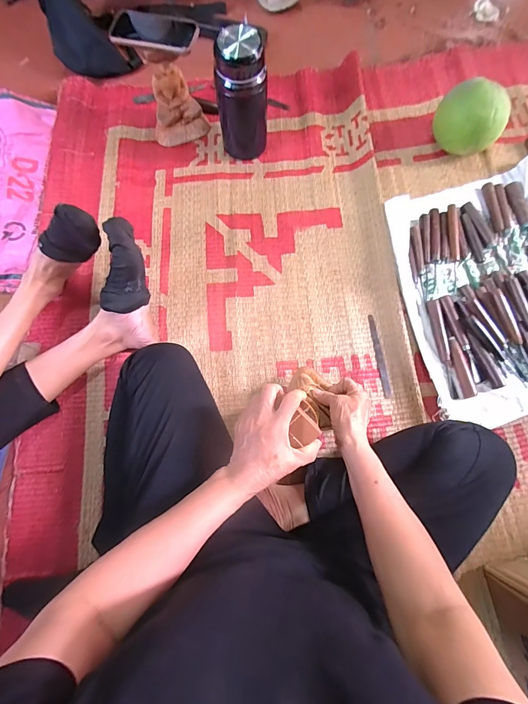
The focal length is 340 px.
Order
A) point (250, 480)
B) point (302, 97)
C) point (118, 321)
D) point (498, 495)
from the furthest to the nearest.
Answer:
point (302, 97), point (118, 321), point (498, 495), point (250, 480)

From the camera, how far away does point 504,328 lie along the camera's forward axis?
2.064 ft

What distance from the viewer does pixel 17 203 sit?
2.297 ft

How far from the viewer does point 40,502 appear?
1.872ft

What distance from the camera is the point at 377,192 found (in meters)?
0.697

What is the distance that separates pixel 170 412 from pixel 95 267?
381mm

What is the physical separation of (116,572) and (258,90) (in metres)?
0.762

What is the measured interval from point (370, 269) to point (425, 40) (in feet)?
2.019

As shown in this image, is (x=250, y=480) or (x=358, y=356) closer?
(x=250, y=480)

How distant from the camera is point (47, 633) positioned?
26.2 cm

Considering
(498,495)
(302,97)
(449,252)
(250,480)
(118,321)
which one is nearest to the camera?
(250,480)

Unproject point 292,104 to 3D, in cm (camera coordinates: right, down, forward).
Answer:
(6.4, -56.4, 77.3)

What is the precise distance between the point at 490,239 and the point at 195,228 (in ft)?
1.975

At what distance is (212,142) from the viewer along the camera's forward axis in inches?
30.01

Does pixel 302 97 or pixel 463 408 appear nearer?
pixel 463 408

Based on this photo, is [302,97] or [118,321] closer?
[118,321]

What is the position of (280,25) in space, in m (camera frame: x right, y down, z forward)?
(0.040, -0.811, 0.841)

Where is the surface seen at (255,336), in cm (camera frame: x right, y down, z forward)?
(-1.7, -2.9, 65.7)

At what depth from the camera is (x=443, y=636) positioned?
284 millimetres

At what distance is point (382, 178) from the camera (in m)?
0.730

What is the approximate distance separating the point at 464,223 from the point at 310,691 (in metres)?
0.766

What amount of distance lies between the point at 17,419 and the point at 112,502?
221 mm

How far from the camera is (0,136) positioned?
72.7cm
